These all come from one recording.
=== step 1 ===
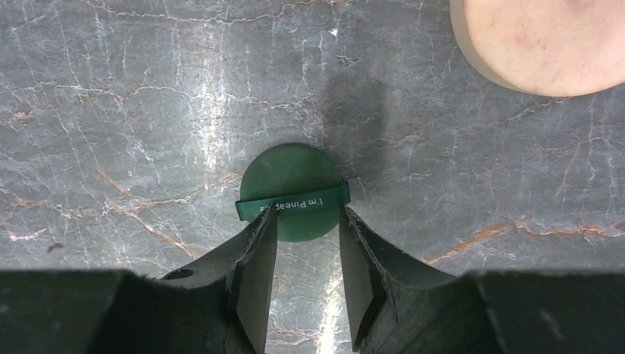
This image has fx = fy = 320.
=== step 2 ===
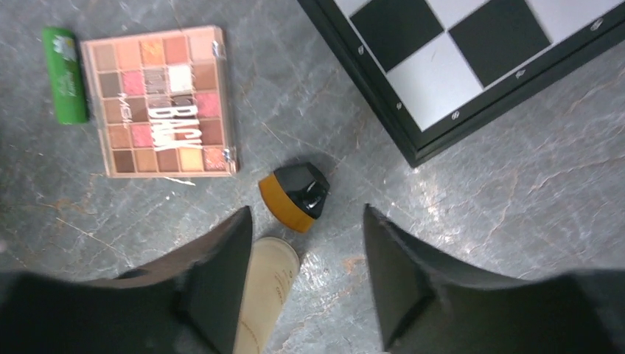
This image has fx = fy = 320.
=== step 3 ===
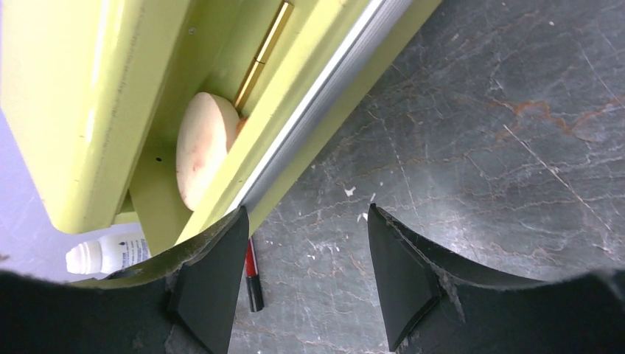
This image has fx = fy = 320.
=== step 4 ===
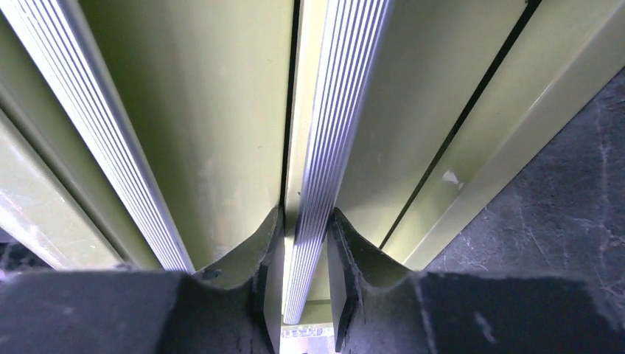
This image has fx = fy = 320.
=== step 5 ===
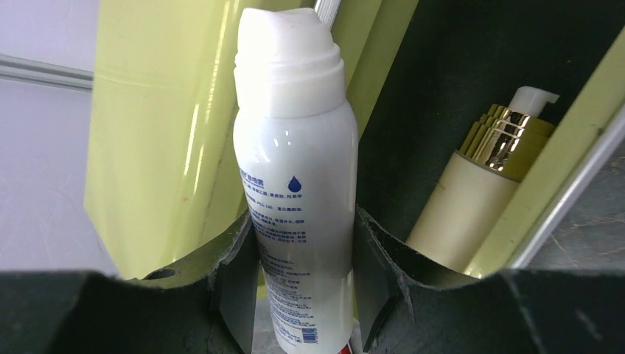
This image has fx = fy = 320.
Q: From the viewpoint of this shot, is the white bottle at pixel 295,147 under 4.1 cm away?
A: no
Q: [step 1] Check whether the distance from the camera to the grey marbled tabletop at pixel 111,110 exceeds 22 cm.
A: no
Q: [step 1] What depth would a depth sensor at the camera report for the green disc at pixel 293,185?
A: 15.0 cm
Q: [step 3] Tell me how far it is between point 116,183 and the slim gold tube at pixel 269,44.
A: 13.9 cm
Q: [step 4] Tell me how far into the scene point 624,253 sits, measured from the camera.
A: 7.9 cm
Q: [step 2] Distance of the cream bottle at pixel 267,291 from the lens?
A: 18.7 cm
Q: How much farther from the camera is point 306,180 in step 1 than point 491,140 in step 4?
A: 4.3 cm
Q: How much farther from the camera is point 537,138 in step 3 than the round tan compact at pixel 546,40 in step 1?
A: 6.1 cm
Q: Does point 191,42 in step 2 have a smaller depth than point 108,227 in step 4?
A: no
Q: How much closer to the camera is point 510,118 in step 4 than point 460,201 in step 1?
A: 5.8 cm
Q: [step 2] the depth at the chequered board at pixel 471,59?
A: 15.9 cm
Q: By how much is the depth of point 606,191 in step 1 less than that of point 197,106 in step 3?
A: 8.5 cm
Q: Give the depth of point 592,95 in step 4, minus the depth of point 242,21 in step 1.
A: -4.5 cm
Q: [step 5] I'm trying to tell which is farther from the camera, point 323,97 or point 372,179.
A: point 372,179
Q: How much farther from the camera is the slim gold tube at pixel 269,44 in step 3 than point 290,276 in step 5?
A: 10.3 cm
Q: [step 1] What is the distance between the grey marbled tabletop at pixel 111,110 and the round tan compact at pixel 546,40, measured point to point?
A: 18.4 cm
